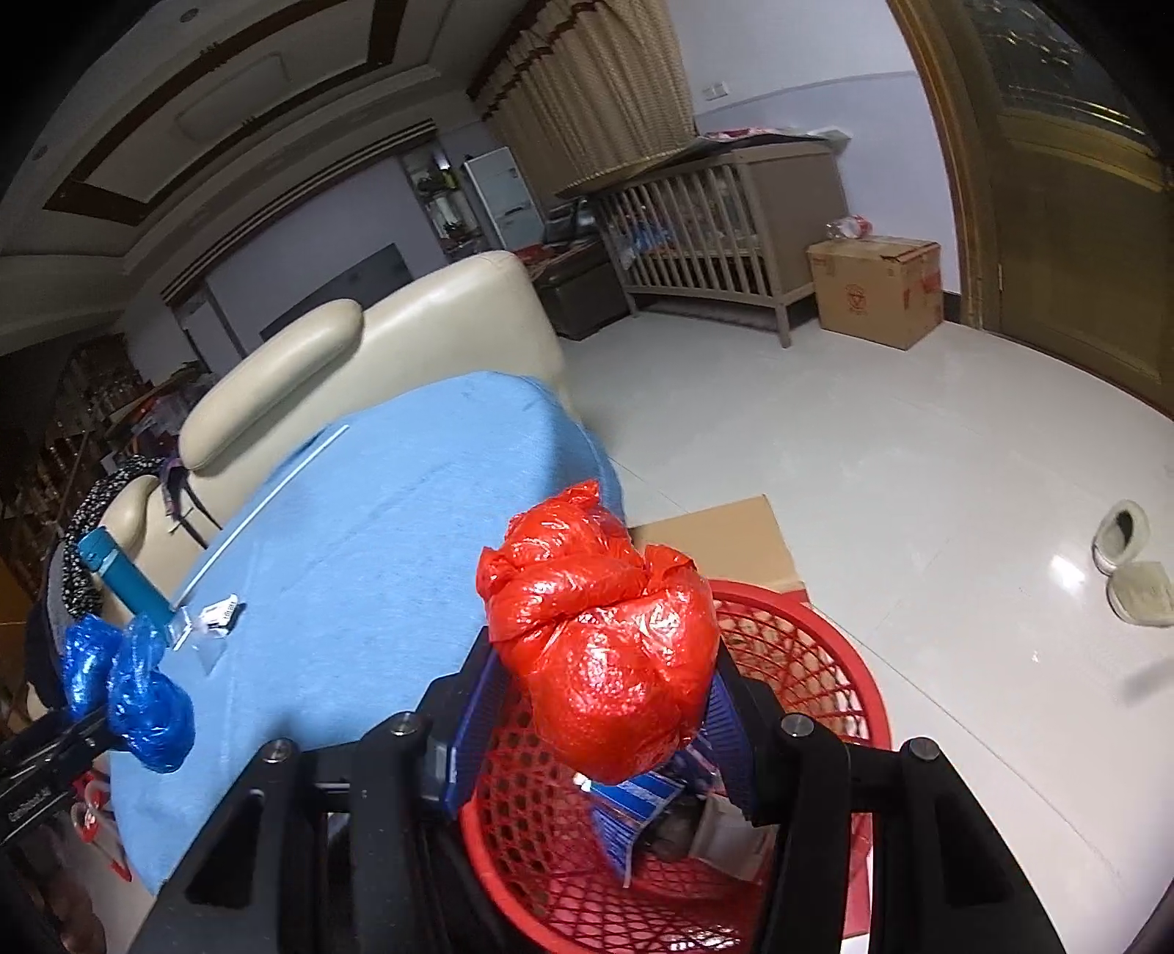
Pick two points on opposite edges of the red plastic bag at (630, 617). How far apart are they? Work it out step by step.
Actual span ~ 5.0 cm
Endpoints: (515, 675), (705, 581)
Apparent span = sqrt((705 - 515)**2 + (675 - 581)**2) = 212 px
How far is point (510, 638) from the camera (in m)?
0.099
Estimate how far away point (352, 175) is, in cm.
307.9
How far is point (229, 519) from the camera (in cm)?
78.2
